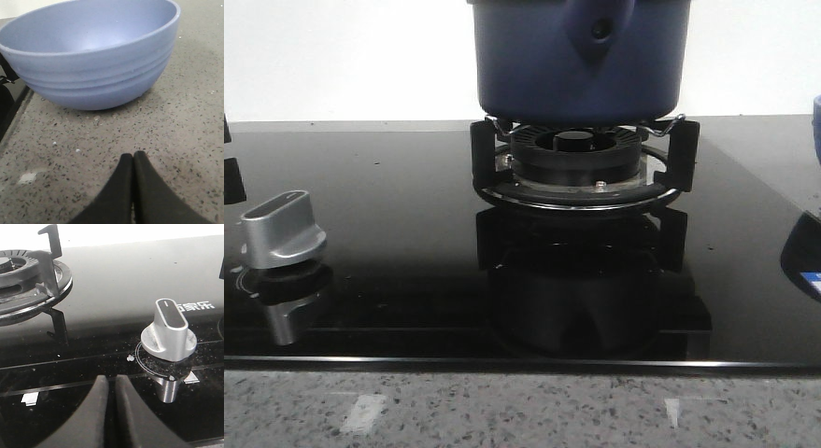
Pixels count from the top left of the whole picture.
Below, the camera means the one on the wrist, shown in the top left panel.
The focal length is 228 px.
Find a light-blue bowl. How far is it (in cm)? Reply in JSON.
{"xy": [93, 51], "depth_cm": 13.2}
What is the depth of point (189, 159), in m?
0.16
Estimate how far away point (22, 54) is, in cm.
14.1
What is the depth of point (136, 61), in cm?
15.2
